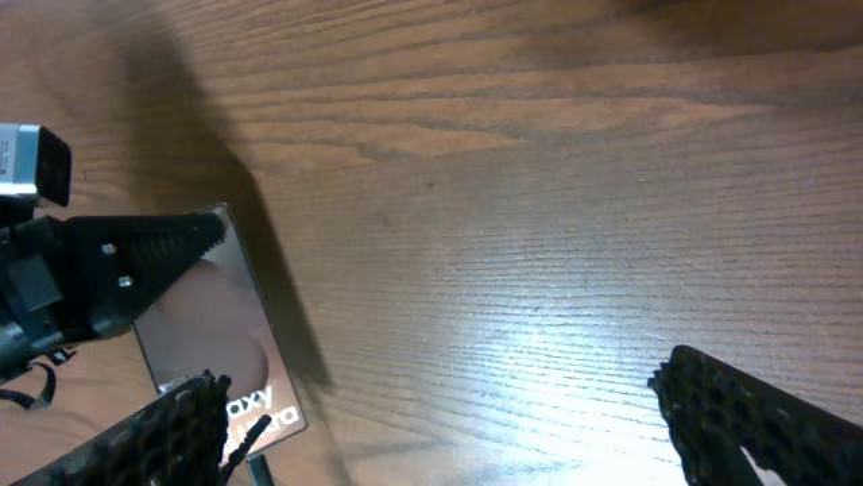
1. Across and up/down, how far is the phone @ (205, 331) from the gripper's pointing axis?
Left by 14.9 cm / down by 10.4 cm
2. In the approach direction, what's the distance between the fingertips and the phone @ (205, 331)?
Around 16.6 cm
